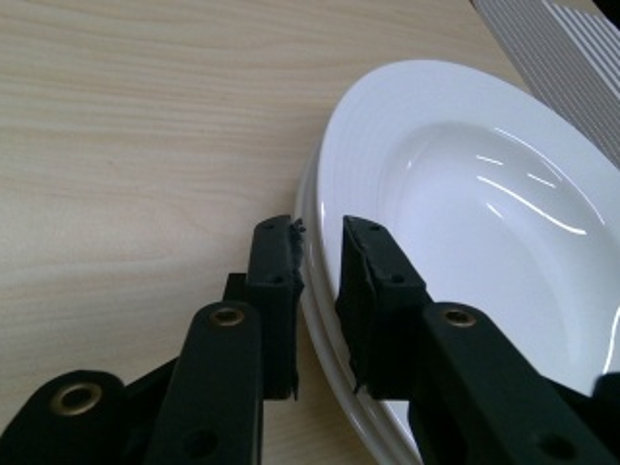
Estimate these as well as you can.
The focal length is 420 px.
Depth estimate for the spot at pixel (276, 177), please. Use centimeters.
Roughly 20.6 centimeters.
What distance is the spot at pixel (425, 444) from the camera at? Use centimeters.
Roughly 7.2 centimeters.
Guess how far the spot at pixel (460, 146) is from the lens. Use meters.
Roughly 0.221 meters.
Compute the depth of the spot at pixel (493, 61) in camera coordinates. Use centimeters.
Roughly 37.7 centimeters.
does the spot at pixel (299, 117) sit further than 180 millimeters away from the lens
Yes.
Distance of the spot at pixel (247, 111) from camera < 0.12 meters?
No.
